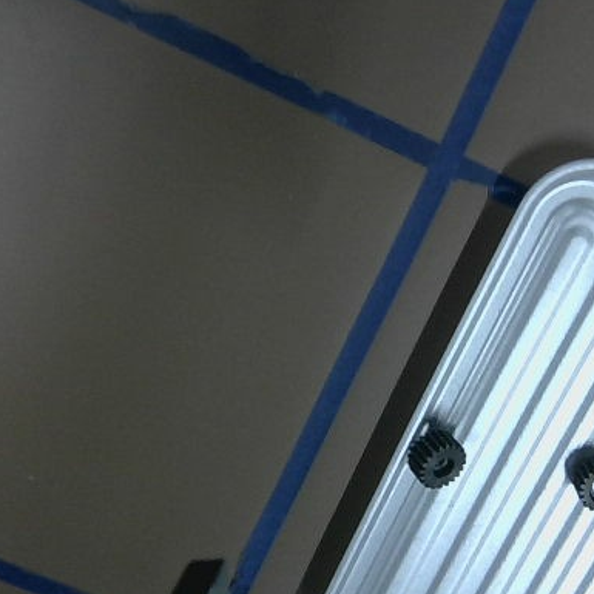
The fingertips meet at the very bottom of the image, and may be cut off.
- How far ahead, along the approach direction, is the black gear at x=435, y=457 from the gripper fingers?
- 11.8cm
